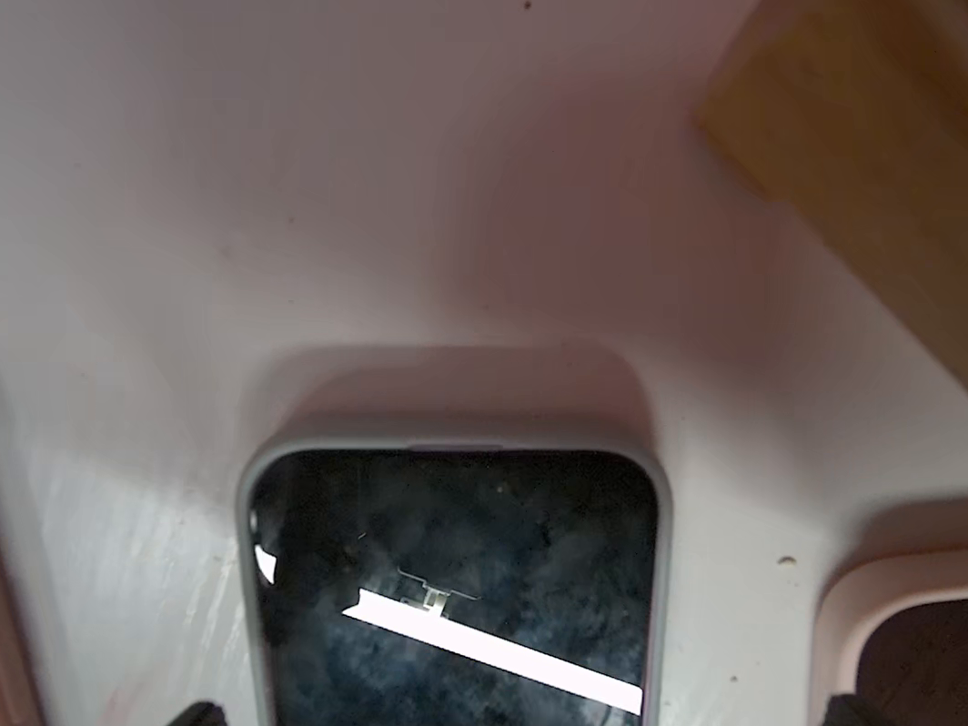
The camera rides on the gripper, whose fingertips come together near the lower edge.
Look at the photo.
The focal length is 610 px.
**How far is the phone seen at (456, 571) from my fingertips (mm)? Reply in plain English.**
Distance from the fingertips to the phone seen at (456, 571): 30 mm.

